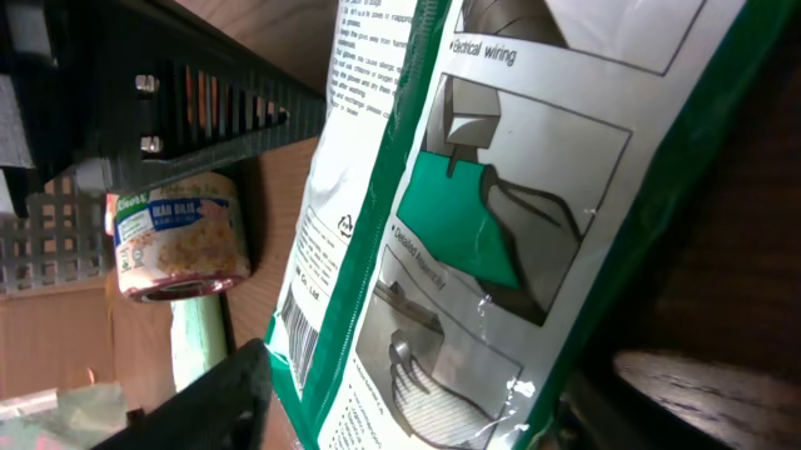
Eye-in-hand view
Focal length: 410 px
If the photo is rotated 180 degrees, on which side of the packet at x=502, y=180 does the barcode at x=304, y=336 appear, right or left?
Right

If the image were flipped vertically, which would be further left, the barcode at x=304, y=336 or the packet at x=502, y=180?
The barcode

